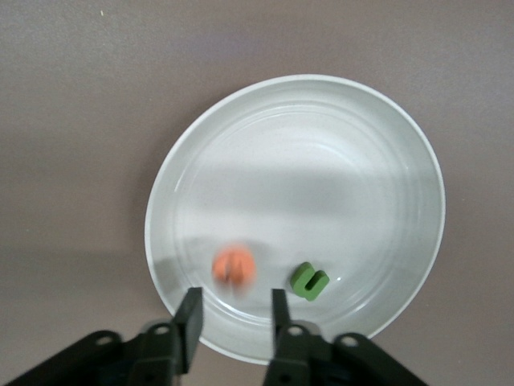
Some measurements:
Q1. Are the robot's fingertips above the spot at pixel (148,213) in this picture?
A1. no

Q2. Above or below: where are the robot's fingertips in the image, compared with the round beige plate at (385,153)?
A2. below

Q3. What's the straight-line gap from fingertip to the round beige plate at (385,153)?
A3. approx 0.137 meters

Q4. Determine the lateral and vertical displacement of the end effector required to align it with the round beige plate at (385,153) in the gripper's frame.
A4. right: 0.097 meters; up: 0.082 meters

